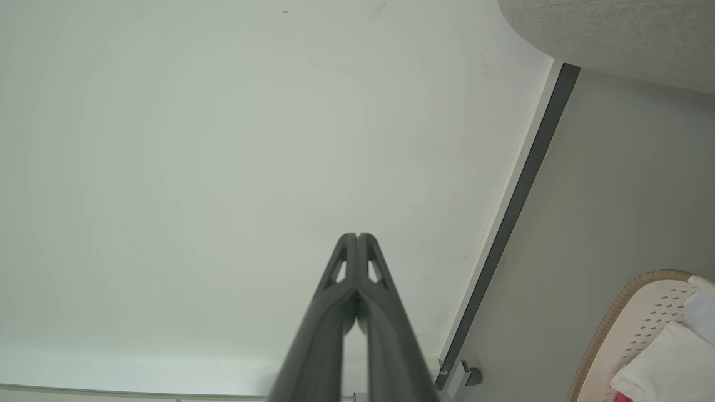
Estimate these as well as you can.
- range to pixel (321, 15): 56.8 centimetres
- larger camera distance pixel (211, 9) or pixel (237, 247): pixel (237, 247)
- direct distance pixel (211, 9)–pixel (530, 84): 62.9 centimetres
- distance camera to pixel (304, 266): 84.1 centimetres
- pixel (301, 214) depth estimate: 76.1 centimetres
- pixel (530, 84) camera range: 64.6 centimetres
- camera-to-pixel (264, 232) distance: 78.2 centimetres
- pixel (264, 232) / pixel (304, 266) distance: 14.6 centimetres
